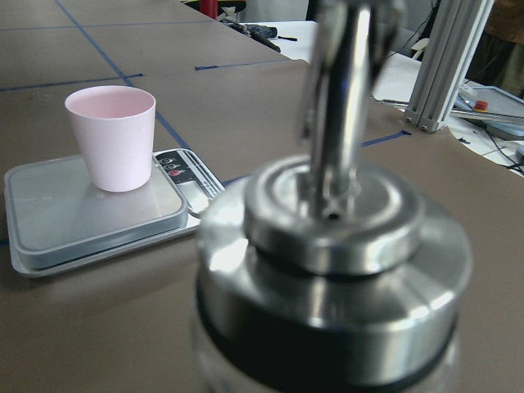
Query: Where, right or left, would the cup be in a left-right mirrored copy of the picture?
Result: right
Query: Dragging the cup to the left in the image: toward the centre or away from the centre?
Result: away from the centre
